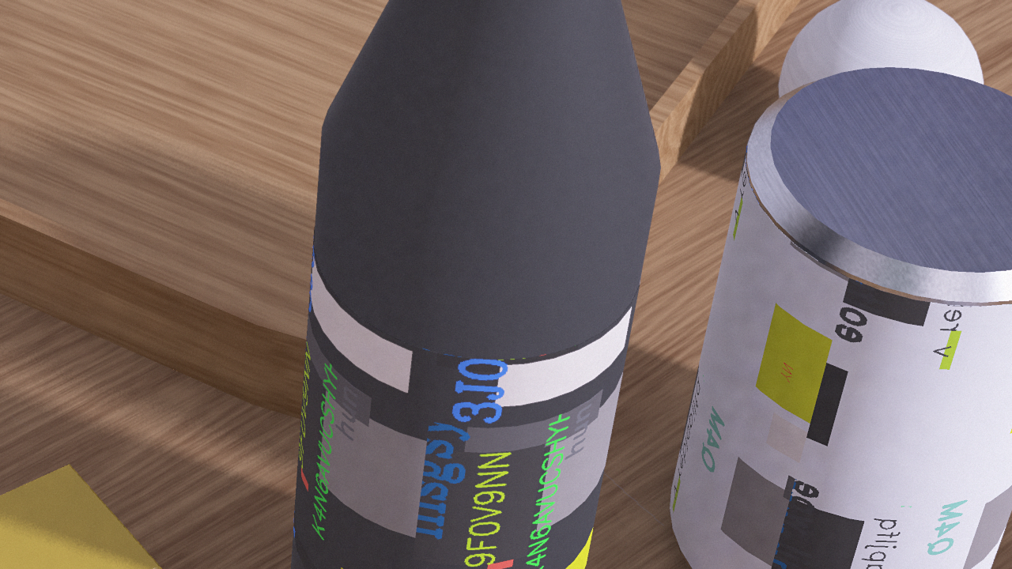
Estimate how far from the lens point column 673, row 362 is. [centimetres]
58.2

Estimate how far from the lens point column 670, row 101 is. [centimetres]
62.2

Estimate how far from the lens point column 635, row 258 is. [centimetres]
41.1

